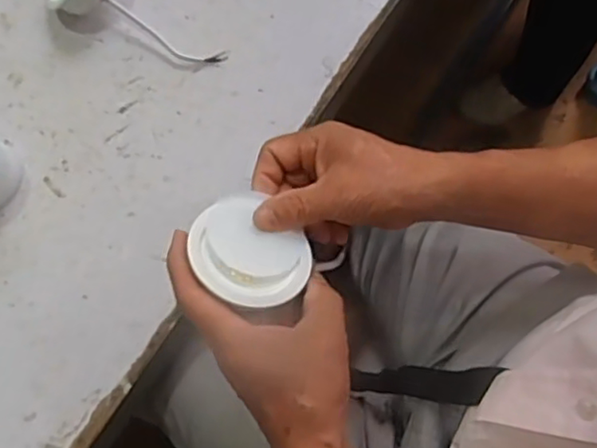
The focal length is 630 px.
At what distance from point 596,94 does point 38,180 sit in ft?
3.609

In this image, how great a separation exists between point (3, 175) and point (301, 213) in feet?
0.881

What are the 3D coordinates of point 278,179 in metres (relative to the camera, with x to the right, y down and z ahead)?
(-0.012, -0.028, 0.409)

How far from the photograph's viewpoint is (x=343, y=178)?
0.379 metres

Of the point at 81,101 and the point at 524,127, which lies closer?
the point at 81,101

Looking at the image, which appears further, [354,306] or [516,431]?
[354,306]

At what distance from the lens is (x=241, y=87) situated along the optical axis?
1.730ft

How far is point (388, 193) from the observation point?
0.376m

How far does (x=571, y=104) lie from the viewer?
1290 mm

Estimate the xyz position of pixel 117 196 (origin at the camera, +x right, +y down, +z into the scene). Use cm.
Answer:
(-13.8, -2.1, 51.1)

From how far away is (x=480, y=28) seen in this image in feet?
4.349

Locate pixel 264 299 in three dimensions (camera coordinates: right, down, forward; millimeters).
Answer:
(-19, 43, 363)

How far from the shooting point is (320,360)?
0.339 m

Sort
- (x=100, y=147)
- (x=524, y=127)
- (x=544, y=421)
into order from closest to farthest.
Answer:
(x=544, y=421) < (x=100, y=147) < (x=524, y=127)

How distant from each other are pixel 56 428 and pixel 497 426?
1.026ft

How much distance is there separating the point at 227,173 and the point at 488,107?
908mm

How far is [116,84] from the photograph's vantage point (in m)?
0.541

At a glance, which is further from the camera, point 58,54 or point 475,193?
point 58,54

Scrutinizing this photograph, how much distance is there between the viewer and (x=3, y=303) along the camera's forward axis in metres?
0.497

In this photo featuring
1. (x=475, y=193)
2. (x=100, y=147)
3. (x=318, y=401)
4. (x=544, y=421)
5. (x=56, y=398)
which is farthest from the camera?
(x=100, y=147)

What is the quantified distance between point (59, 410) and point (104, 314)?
0.072 m

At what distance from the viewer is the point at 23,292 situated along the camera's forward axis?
0.498 m

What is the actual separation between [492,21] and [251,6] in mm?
932
